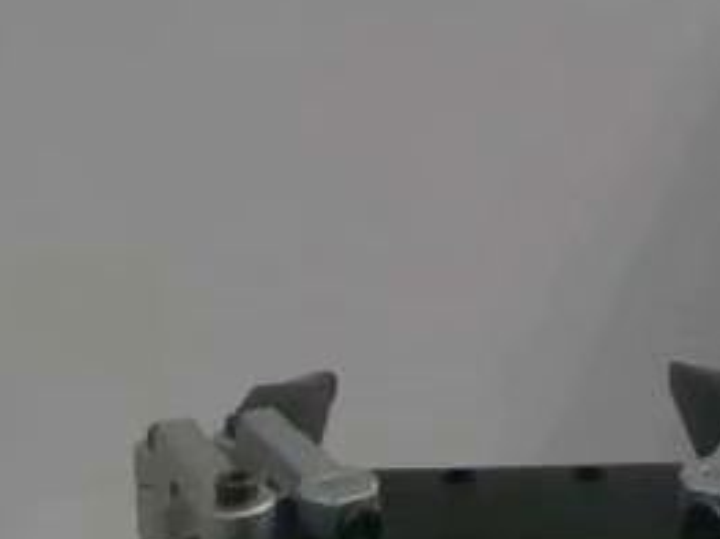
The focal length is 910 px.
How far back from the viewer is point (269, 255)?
0.56 metres

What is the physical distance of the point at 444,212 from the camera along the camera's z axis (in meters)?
0.58

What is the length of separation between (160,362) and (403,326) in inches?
5.79

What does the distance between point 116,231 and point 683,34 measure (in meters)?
0.40

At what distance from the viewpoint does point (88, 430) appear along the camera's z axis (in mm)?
555

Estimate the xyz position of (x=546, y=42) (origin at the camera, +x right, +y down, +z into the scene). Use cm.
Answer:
(12.5, -15.2, 58.5)

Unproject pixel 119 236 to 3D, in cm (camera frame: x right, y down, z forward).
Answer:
(-13.9, -2.1, 55.2)

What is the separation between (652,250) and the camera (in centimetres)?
60.1

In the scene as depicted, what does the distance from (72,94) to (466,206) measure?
0.808 feet

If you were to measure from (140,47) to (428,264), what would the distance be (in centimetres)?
21.8

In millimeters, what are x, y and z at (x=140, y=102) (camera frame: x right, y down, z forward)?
(-128, -100, 550)

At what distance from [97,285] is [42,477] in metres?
0.11

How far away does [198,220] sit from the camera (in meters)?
0.56

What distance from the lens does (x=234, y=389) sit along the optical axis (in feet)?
1.85

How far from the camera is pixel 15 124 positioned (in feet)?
1.78

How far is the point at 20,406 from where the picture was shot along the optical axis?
1.804 feet

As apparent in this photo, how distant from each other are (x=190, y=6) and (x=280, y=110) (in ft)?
0.27

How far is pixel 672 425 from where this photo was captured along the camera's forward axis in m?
0.61
